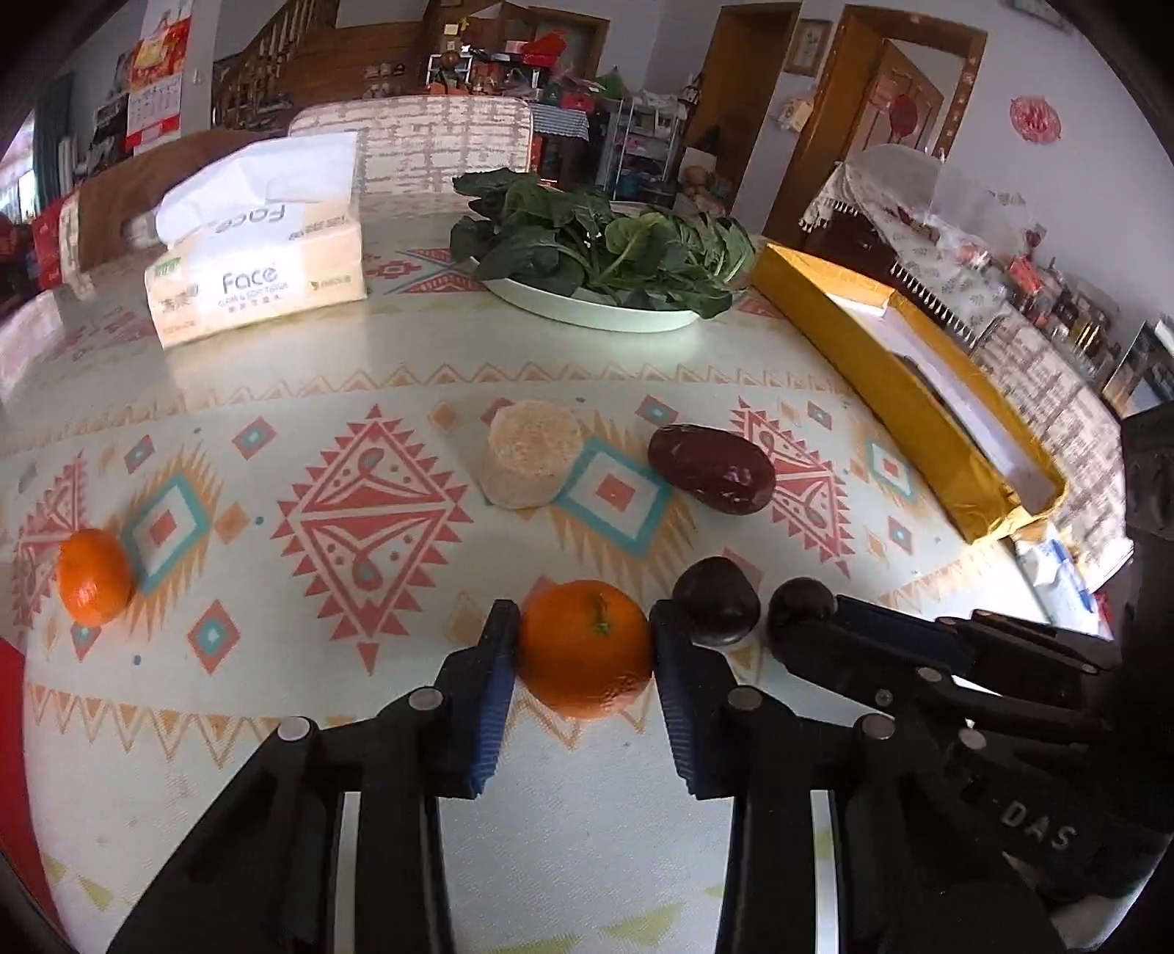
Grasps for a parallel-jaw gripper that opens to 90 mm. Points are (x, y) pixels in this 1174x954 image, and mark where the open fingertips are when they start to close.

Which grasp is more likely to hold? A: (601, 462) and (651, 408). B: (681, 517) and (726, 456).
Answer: B

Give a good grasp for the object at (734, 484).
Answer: [[624, 453], [779, 507]]

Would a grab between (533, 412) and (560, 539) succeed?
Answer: Yes

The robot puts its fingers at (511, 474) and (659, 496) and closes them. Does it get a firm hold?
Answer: No

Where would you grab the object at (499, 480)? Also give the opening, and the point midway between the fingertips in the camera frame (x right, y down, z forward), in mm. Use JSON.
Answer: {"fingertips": [[454, 459], [602, 481]], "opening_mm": 55, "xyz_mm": [-21, -9, 163]}

